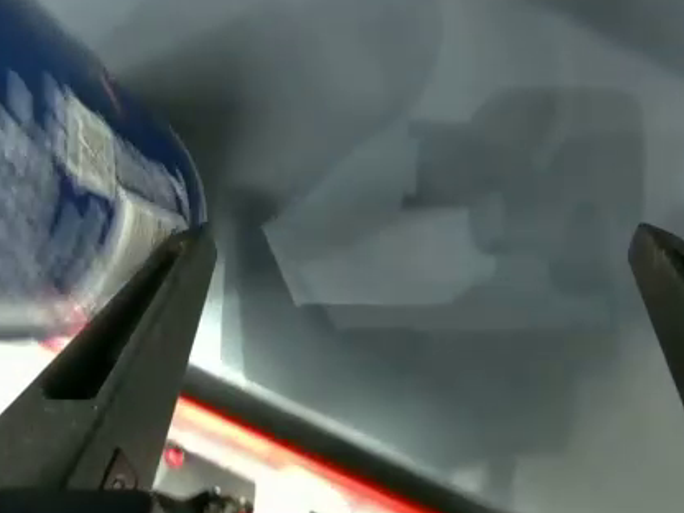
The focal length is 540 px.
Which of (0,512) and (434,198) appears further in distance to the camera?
(434,198)

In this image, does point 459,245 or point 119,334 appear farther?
point 459,245

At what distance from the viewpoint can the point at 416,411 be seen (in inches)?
5.43

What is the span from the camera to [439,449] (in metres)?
0.137

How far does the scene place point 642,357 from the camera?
0.465 feet

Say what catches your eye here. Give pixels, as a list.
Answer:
- blue canister (2, 180)

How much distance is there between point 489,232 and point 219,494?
0.098 metres

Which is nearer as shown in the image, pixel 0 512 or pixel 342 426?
pixel 0 512

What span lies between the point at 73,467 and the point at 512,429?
0.106m

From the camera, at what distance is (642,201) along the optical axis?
14.8cm

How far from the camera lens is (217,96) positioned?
0.495ft

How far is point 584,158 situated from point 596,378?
62mm

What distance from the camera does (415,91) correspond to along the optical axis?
15.2 centimetres

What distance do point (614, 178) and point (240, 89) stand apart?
4.27 inches

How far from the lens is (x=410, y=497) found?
137mm

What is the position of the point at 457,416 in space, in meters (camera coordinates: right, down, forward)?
(0.030, 0.042, 0.138)

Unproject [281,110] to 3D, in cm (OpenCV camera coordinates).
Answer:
(-1.6, -4.0, 15.0)

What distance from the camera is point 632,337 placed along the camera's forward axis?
5.61 inches
